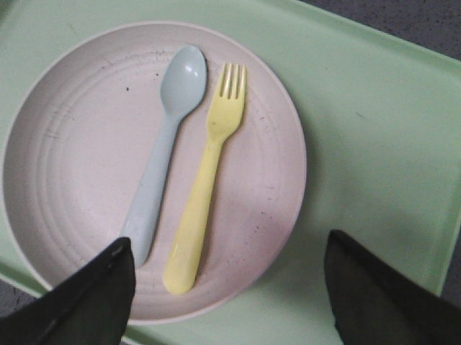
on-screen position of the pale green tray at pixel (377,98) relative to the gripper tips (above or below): above
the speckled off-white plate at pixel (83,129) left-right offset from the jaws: left 4 inches
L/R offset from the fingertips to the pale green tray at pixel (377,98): right 4 inches
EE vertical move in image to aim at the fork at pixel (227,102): up
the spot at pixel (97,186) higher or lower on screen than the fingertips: higher
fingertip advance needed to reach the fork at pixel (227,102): 6 inches
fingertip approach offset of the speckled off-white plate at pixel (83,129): 6 inches
